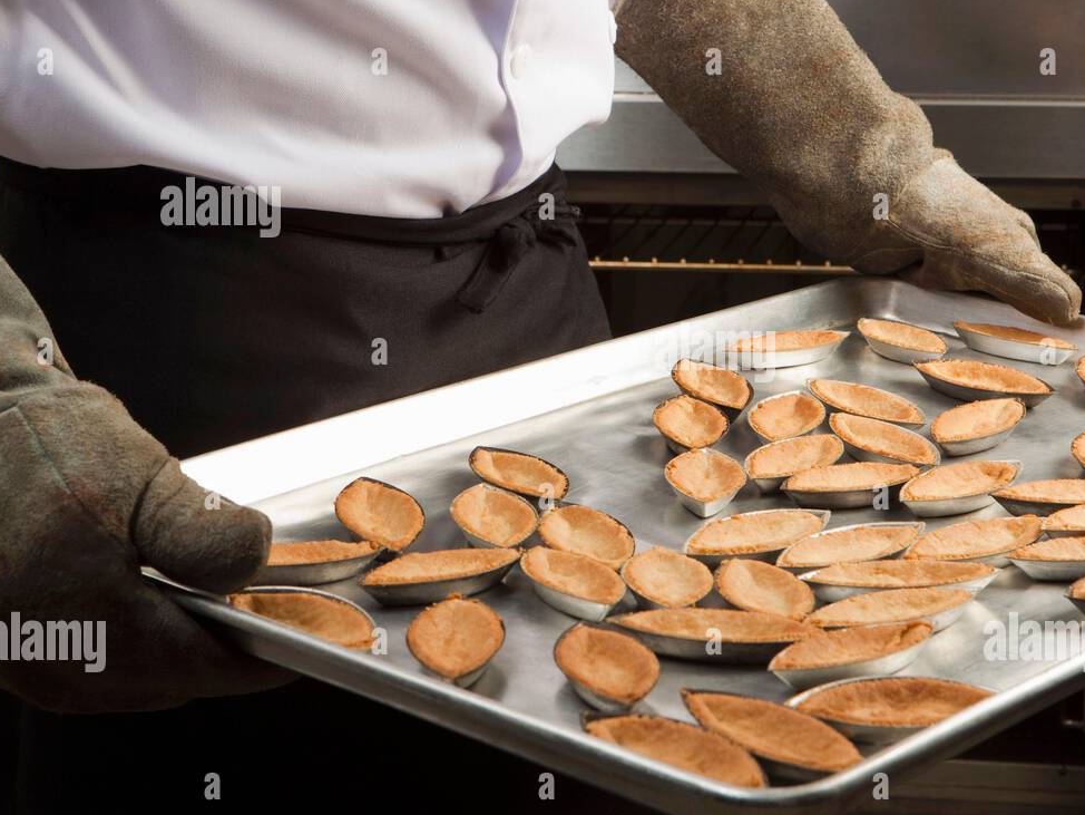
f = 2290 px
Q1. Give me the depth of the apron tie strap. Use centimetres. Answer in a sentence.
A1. I'd say 136.1 cm.

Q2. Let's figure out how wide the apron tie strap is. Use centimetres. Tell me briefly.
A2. Close to 2.4 cm.

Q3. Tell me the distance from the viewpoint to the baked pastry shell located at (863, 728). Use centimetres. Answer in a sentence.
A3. The depth is 102.9 cm.

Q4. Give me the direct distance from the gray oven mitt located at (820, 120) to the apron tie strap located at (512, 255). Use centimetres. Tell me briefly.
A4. About 26.7 cm apart.

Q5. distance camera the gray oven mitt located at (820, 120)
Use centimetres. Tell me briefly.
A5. About 151.9 cm.

